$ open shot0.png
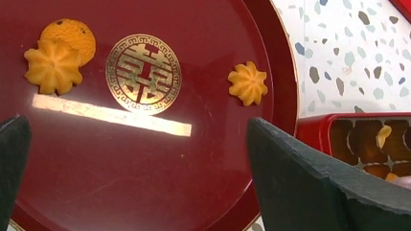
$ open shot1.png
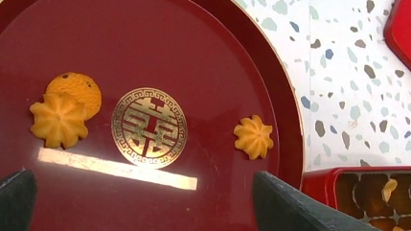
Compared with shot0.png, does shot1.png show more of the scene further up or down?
up
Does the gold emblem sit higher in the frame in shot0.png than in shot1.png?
yes
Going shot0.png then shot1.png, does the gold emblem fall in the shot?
yes
